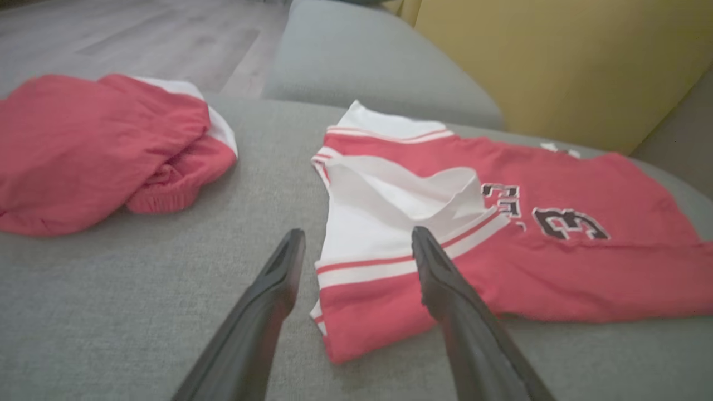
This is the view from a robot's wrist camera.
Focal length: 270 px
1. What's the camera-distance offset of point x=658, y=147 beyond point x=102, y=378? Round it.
0.49 meters
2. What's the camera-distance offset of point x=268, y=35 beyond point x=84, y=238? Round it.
1.73 meters
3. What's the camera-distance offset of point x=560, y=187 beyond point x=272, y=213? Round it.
0.10 meters
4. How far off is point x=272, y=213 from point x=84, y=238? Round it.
0.12 meters
